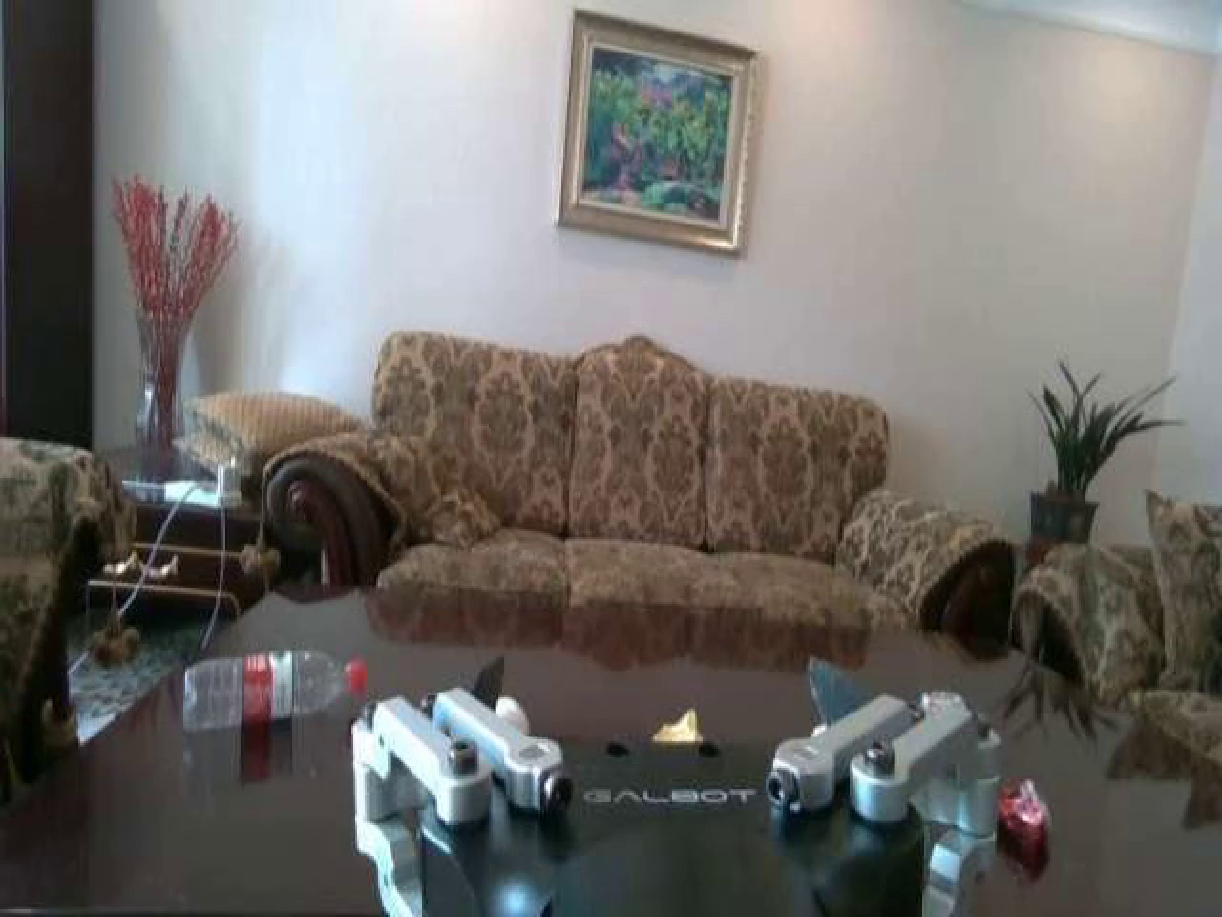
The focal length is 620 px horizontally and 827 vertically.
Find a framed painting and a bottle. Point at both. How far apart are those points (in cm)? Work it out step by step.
Framed painting: pixel (659, 100), depth ~ 260.6 cm
Bottle: pixel (264, 686), depth ~ 77.7 cm
Offset across the image ~ 149.3 cm
Depth offset = 260.6 - 77.7 = 182.9 cm
Total distance = sqrt(offset across the image**2 + depth offset**2) = sqrt(149.3**2 + 182.9**2) = 236.1 cm
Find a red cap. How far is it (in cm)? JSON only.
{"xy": [354, 669], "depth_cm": 85.2}
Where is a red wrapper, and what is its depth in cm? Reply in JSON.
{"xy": [1024, 816], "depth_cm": 76.6}
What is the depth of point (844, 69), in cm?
270.5
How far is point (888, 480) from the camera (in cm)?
283.9
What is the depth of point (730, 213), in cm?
267.9
